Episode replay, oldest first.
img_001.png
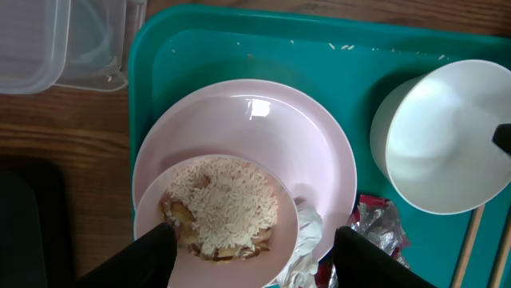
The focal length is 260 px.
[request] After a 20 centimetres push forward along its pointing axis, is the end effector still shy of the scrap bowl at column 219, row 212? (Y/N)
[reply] N
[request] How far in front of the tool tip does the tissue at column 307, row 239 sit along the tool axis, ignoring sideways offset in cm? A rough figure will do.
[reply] roughly 9 centimetres
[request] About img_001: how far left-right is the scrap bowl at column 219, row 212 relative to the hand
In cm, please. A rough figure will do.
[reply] left: 3 centimetres
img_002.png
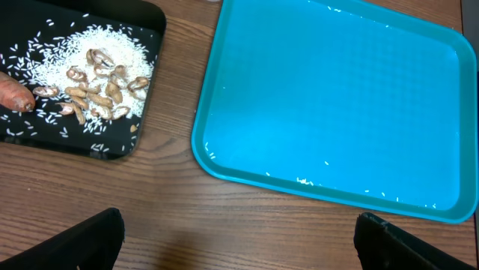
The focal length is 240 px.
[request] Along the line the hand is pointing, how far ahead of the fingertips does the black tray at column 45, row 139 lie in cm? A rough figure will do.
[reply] roughly 17 centimetres
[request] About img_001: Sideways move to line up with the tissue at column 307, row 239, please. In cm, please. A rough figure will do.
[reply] right: 4 centimetres
